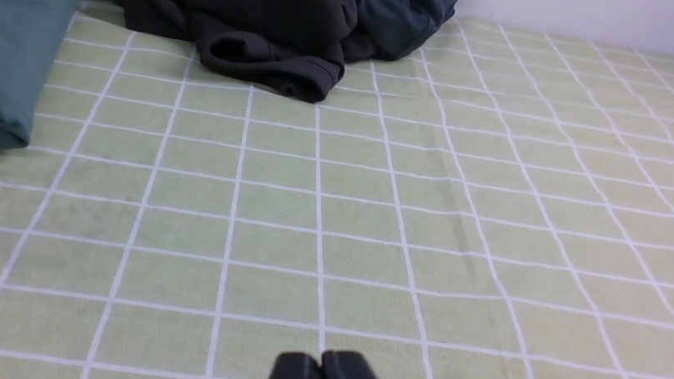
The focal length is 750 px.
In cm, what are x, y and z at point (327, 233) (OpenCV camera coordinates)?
(-0.5, 2.5, 41.9)

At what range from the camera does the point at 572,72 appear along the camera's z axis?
718mm

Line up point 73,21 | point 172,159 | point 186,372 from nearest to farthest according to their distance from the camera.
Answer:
point 186,372 → point 172,159 → point 73,21

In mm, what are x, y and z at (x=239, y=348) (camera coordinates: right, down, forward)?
(-43, 70, 329)

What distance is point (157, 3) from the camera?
0.600 m

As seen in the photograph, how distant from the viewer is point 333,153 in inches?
19.69

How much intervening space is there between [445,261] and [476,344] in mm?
64

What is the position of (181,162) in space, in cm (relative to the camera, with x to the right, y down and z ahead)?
(-9.3, -1.6, 44.7)

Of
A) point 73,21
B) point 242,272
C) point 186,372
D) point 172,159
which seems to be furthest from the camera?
point 73,21

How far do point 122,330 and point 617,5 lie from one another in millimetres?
656

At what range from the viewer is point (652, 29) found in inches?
32.01

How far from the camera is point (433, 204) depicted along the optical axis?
471 millimetres

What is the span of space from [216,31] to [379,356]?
32.2cm

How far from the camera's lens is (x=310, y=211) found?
43.4 centimetres

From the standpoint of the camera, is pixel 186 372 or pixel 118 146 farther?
pixel 118 146

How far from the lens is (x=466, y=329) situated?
14.95 inches

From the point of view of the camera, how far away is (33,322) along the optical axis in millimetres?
315

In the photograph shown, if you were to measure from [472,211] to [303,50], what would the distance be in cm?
19.9

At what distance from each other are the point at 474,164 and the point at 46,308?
0.310 meters

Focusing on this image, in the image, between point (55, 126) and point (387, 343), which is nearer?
point (387, 343)

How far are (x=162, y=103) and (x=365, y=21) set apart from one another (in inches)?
8.17

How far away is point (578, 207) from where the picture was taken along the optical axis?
1.668 feet

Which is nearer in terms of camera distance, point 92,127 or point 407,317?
point 407,317
